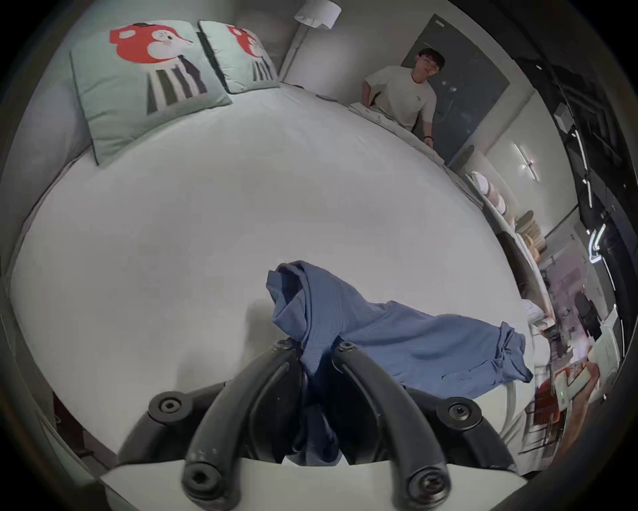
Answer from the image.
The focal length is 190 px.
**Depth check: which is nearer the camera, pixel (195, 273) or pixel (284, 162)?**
Pixel (195, 273)

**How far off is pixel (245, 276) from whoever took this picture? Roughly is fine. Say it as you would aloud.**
Eighteen centimetres

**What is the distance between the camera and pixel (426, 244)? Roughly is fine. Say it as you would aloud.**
Thirty-three centimetres

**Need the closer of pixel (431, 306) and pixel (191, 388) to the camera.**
Pixel (191, 388)

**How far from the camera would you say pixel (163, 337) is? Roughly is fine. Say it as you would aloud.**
Eleven centimetres

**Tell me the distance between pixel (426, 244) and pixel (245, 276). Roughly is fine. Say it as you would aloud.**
Thirty-three centimetres

